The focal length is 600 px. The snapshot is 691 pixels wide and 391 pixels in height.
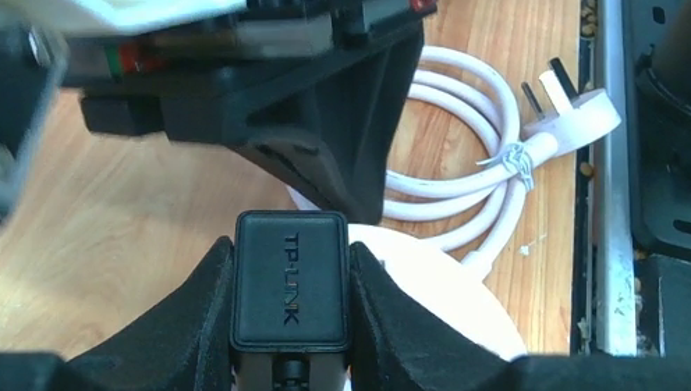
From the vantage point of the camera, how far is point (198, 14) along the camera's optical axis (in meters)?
0.117

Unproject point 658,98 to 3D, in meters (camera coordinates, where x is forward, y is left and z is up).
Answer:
(0.289, -0.145, 0.046)

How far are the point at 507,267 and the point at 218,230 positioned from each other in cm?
11.5

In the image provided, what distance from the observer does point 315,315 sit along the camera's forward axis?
4.89 inches

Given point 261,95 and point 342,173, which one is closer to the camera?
point 261,95

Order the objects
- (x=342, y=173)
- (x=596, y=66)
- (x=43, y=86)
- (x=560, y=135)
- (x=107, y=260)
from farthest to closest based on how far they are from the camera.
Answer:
(x=596, y=66)
(x=560, y=135)
(x=107, y=260)
(x=342, y=173)
(x=43, y=86)

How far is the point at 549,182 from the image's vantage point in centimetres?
26.9

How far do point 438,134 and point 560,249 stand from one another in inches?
2.92

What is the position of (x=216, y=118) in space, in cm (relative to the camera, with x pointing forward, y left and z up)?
(12.6, 2.8, 1.6)

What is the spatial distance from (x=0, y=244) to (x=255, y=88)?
0.157 metres

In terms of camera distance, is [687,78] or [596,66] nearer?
[687,78]

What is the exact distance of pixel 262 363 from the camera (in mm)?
122

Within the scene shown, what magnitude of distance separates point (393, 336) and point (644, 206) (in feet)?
0.669

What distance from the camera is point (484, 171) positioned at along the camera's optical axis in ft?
0.823

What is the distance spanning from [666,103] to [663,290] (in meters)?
0.094

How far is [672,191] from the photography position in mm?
263

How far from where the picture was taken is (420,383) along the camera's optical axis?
0.214 ft

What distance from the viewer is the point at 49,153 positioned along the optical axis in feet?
0.837

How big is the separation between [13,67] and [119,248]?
0.149 meters

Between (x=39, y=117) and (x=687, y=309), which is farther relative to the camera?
(x=687, y=309)

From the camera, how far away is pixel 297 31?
0.378 ft

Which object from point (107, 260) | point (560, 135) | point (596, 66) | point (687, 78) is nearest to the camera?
point (107, 260)

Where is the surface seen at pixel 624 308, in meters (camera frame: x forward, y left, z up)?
(0.237, -0.105, -0.043)
